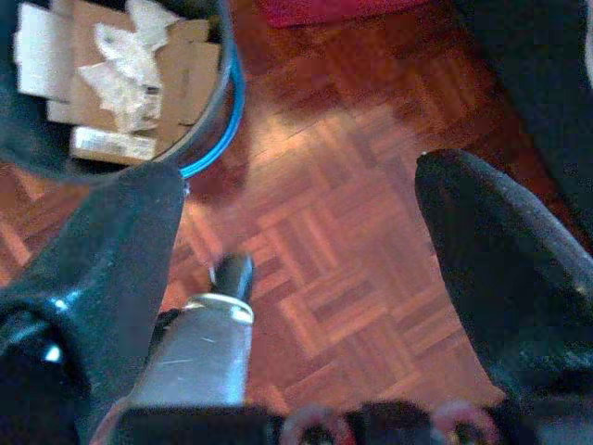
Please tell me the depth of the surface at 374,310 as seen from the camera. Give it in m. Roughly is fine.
0.66 m
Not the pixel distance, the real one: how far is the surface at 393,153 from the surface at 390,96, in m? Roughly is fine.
0.10 m
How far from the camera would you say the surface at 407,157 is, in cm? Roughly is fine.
67 cm
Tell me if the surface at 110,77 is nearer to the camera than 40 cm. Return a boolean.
false
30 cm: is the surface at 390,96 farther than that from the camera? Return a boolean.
true
